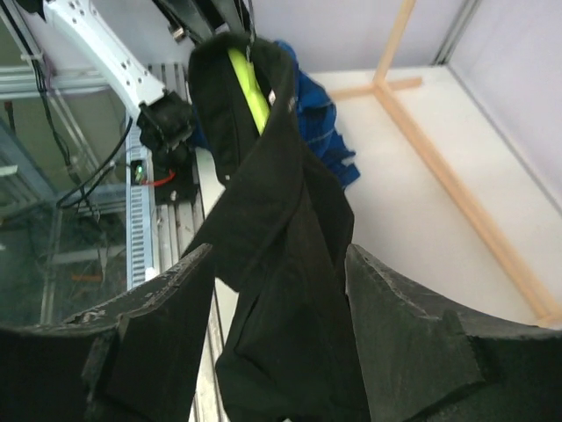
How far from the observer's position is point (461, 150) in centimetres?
77.2

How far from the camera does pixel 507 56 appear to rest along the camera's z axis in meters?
0.80

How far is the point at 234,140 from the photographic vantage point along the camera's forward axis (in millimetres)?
289

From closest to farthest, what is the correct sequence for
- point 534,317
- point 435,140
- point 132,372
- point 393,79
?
point 132,372, point 534,317, point 435,140, point 393,79

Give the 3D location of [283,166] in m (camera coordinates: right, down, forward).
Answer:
(0.000, -0.026, 0.204)

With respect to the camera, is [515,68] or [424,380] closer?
[424,380]

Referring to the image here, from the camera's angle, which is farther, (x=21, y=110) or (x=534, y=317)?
(x=21, y=110)

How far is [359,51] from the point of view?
36.23 inches

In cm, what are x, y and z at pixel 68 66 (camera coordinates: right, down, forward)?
(-48.4, -32.5, 76.4)

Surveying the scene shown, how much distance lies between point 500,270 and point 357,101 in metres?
0.47

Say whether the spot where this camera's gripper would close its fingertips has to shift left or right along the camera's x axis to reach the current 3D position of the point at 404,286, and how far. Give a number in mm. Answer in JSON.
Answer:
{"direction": "right", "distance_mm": 36}

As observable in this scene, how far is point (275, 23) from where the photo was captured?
0.80 meters

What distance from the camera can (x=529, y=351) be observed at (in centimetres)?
4.4

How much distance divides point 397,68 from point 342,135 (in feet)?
1.33

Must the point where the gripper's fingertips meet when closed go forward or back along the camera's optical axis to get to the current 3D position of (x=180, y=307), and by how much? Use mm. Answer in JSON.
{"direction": "back", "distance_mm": 52}

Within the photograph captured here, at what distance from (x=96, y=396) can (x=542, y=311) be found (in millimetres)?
691

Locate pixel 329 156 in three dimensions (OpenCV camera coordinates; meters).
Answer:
(0.092, -0.109, 0.685)

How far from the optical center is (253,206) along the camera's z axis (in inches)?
8.20

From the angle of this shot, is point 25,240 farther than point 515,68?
Yes

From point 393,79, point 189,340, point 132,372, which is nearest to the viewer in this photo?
point 132,372

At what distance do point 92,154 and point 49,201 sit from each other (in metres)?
0.21

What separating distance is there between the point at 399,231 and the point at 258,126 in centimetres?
46.9

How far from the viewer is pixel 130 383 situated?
2.62 inches

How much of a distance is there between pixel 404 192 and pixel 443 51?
54.6 centimetres

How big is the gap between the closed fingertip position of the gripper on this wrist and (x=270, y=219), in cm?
6.1

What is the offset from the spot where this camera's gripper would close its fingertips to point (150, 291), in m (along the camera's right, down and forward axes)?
(-0.034, 0.005, -0.057)

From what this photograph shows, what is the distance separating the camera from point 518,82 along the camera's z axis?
2.563ft
